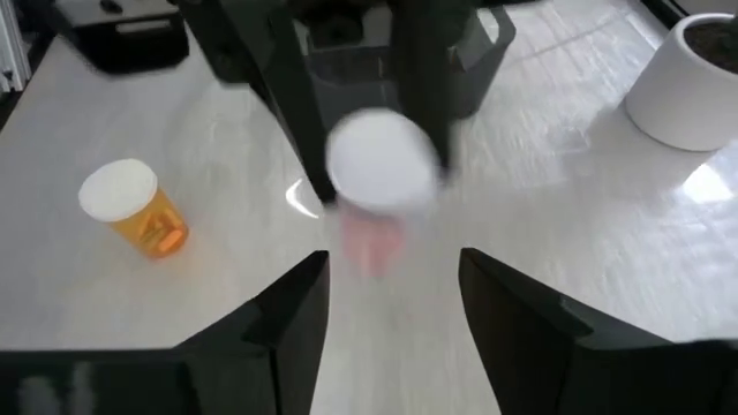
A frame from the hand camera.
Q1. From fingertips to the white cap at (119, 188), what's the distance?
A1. 8 inches

